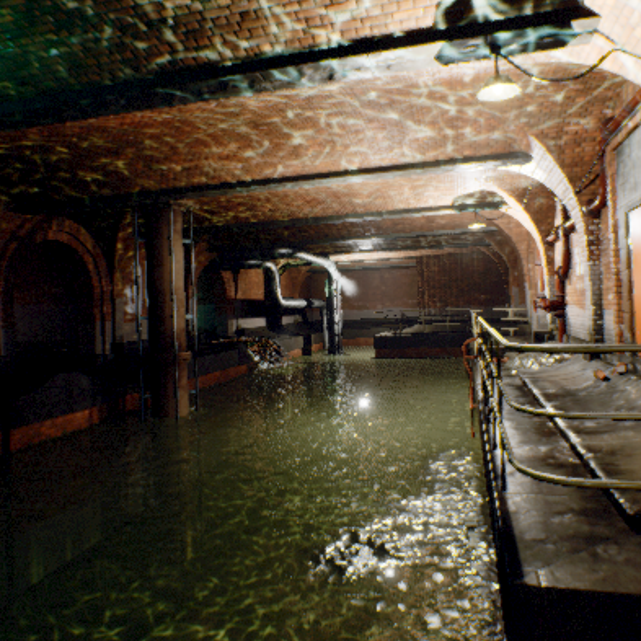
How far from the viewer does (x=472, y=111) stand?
333 inches

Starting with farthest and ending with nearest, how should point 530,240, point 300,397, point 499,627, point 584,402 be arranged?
point 300,397 → point 530,240 → point 584,402 → point 499,627

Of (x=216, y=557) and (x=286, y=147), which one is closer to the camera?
(x=286, y=147)

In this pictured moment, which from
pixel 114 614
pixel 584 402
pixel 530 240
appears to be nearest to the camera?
pixel 584 402

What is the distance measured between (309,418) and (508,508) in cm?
2674

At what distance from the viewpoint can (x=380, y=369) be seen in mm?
28406

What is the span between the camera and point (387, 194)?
1431 centimetres

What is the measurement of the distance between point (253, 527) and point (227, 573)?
261 centimetres

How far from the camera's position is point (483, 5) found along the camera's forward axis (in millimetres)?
4944

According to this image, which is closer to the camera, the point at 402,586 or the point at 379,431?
the point at 402,586

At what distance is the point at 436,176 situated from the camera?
42.2ft

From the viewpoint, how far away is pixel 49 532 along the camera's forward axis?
1248 cm

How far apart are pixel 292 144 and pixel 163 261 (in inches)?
241

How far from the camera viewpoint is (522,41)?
17.3 ft

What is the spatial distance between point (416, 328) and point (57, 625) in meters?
22.0

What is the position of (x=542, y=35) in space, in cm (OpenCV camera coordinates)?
(227, -293, 516)

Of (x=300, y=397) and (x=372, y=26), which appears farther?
(x=300, y=397)

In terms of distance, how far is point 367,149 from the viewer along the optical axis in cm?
981

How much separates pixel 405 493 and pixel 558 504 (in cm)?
1583

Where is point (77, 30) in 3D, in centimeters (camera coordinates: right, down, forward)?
(-256, -307, 543)

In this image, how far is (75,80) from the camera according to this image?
6266mm

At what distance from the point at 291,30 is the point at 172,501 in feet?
41.2

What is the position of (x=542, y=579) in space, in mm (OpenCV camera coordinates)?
(1260, 1461, 2996)
